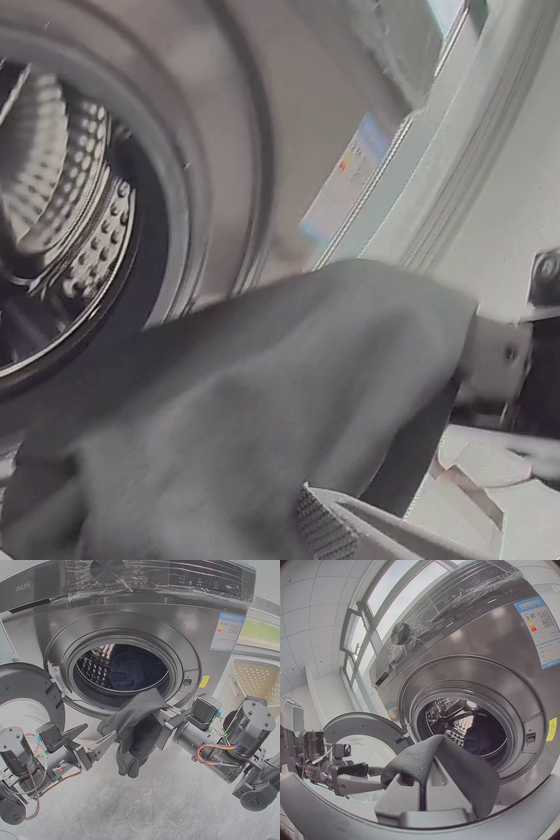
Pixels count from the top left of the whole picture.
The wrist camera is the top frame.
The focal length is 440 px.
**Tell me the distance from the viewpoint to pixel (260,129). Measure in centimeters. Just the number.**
29.5

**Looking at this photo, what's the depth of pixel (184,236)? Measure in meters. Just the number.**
0.295

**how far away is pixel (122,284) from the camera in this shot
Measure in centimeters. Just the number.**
34.5

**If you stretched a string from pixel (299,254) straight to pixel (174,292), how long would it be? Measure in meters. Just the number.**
0.128

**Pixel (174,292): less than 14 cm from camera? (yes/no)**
No.

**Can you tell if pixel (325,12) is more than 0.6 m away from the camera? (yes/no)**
No.

